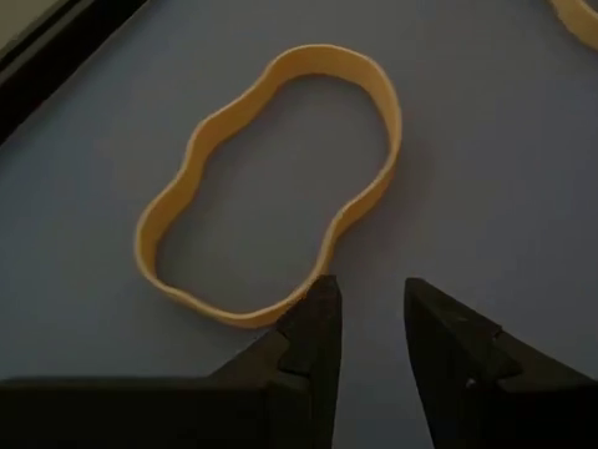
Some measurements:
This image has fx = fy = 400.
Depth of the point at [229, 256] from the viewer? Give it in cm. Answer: 17.1 cm.
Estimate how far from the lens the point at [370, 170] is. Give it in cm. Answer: 18.0 cm.
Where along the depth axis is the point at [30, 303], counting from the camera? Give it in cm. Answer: 17.5 cm.
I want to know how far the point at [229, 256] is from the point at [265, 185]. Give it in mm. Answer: 36 mm.
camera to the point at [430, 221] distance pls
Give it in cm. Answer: 16.5 cm.
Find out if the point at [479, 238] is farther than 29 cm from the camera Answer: No.
